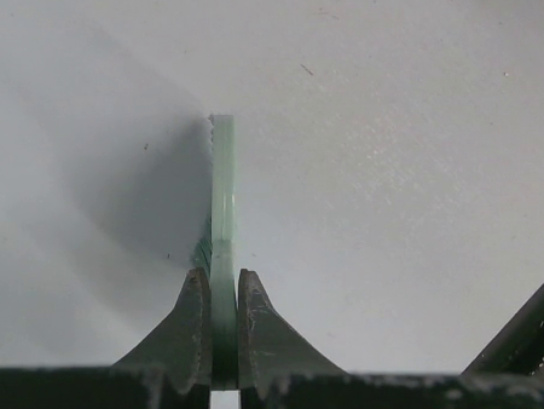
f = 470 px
Operator: what's the gap in depth from pixel (28, 41) to pixel (491, 86)
Robot: 72mm.
Operator: Give me the depth of pixel (128, 17).
Robot: Maybe 289mm.
Operator: What's the range from the camera to pixel (203, 40)?
Robot: Roughly 300mm.
Operator: How far does pixel (439, 194) lie from the point of view of this shot?
Robot: Around 343mm.
